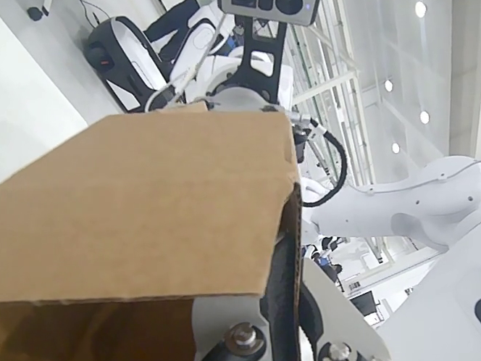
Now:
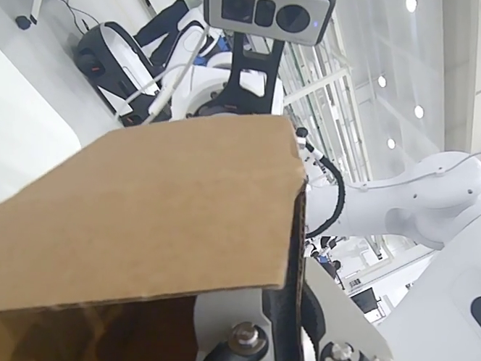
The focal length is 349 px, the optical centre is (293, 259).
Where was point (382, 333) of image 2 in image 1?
[381, 334]
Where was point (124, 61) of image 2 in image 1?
[134, 56]
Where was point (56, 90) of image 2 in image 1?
[65, 82]
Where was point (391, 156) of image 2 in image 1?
[395, 160]
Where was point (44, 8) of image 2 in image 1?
[56, 0]
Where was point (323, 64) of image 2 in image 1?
[330, 66]
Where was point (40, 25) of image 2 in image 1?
[52, 17]
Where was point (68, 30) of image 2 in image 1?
[79, 23]
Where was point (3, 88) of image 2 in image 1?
[19, 77]
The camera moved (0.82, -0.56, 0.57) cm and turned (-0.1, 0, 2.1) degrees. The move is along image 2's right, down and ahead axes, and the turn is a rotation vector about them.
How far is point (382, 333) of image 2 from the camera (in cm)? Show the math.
Match in image 1: (381, 334)
Lens distortion: small
With the camera's turn undone = (381, 334) rotated by (0.1, 0, -2.1) degrees = (384, 330)
Parallax in y = 330 - 333 = -3 px, too small to triangulate
Depth ≈ 40.1 cm
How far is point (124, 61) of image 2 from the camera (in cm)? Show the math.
Match in image 1: (134, 56)
Lens distortion: too large to triangulate
Depth ≈ 207.4 cm
